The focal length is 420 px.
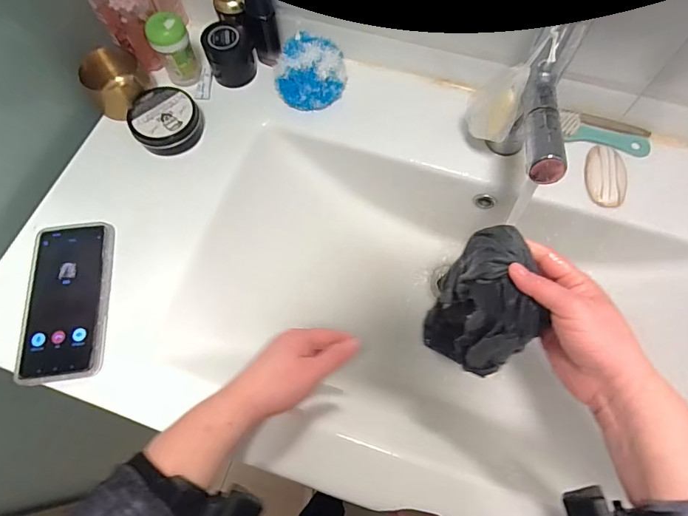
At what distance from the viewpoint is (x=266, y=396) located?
34.4 cm

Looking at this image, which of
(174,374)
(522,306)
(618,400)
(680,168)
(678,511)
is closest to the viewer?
(678,511)

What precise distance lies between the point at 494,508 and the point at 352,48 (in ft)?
1.857

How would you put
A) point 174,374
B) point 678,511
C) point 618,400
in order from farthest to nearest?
1. point 174,374
2. point 618,400
3. point 678,511

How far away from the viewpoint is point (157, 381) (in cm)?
43.9

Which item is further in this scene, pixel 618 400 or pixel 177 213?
pixel 177 213

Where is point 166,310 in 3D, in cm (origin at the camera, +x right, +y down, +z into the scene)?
(-19.0, 5.6, 45.6)

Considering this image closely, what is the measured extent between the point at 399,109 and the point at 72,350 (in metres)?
0.480

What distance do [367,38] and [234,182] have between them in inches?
10.62

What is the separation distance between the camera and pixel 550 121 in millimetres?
362

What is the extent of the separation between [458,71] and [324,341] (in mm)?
403

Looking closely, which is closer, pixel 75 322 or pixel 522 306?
pixel 522 306

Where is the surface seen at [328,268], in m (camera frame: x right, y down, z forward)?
(-0.022, 0.016, 0.621)

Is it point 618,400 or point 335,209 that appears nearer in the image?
point 618,400

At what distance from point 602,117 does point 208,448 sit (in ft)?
1.917

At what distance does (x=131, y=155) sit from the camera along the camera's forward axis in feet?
1.802

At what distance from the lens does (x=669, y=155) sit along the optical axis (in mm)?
518

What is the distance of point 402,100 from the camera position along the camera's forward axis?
1.882ft

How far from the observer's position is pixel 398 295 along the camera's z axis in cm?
63.2

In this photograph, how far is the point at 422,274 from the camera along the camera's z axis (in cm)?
64.2

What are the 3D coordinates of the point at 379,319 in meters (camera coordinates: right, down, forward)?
(0.052, 0.090, 0.613)

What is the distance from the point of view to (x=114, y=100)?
556 millimetres

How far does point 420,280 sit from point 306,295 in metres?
0.176
